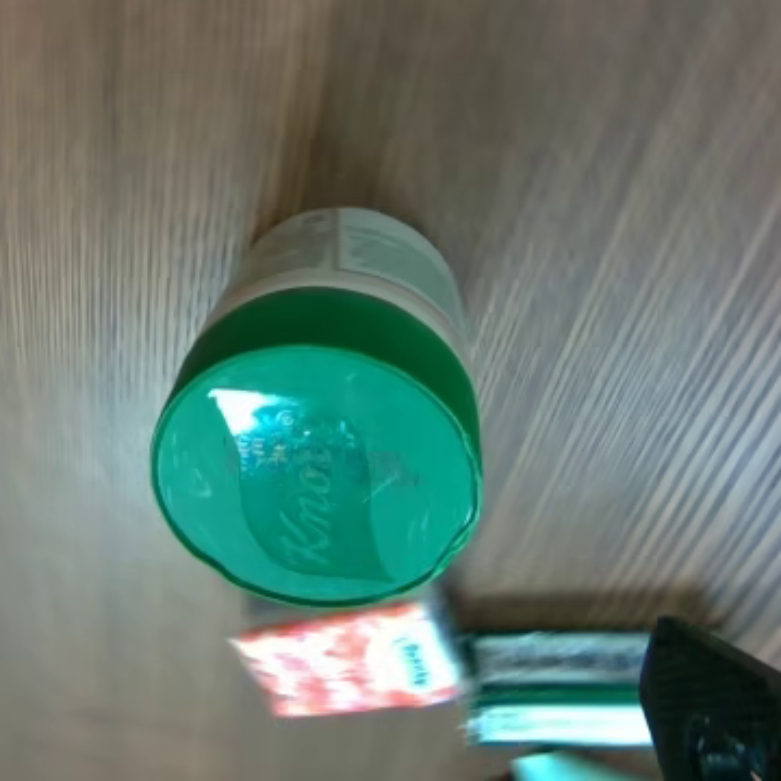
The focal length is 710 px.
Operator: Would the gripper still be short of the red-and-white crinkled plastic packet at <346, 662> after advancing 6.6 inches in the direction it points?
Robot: no
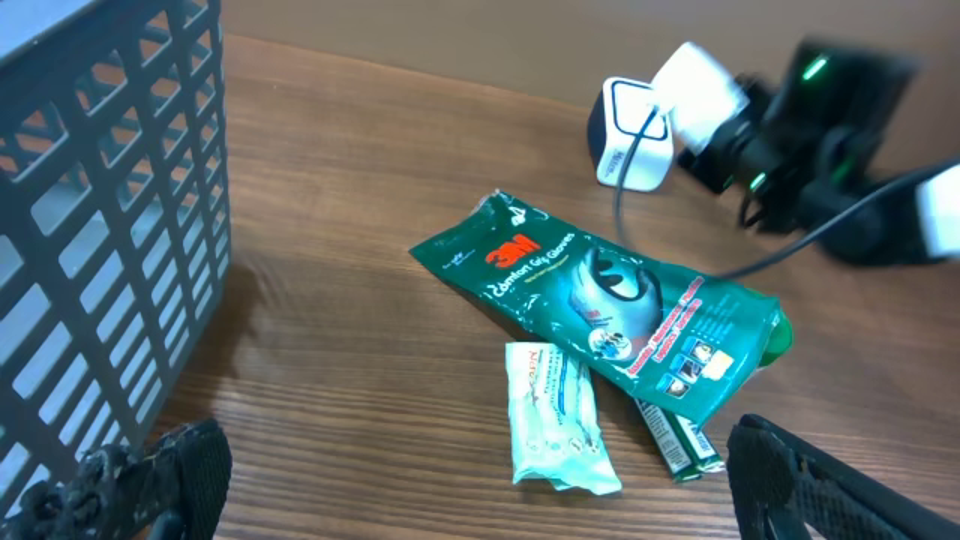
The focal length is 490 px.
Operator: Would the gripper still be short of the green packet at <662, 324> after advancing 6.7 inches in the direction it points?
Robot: yes
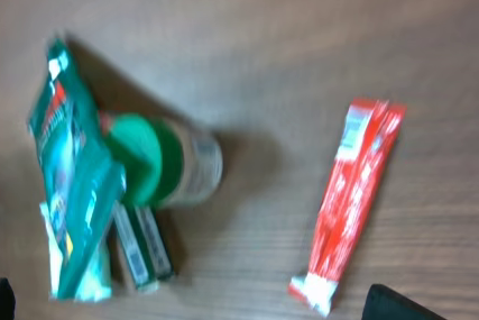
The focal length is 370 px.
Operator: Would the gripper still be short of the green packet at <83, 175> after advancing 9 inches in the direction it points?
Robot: no
